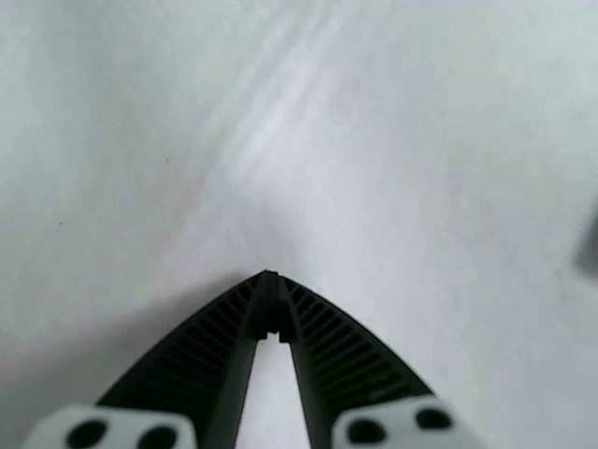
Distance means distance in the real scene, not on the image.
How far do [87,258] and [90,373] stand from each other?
3.6cm

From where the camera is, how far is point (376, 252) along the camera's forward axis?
137 millimetres

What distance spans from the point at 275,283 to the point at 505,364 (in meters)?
0.079

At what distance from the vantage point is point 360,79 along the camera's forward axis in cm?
14.2

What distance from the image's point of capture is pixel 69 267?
135mm

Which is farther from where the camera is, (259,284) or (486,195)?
(486,195)

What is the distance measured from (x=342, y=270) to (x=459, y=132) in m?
0.061

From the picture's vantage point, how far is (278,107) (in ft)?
0.462

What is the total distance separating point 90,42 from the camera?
0.141 m

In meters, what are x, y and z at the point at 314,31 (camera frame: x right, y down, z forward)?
(0.005, -0.065, 0.143)

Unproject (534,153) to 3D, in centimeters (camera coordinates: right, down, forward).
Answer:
(7.8, -2.3, 14.2)

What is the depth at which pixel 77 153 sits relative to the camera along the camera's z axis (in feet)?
0.452

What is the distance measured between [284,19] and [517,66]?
3.18 inches

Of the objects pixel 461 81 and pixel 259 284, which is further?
pixel 461 81

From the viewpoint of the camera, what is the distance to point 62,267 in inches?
5.30

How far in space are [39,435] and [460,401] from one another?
4.55 inches

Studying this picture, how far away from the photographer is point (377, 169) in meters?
0.140

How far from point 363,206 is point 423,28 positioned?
6.5 centimetres

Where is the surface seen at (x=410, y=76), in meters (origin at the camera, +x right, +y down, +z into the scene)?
(0.037, -0.050, 0.143)

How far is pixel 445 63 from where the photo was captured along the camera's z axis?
0.144 m
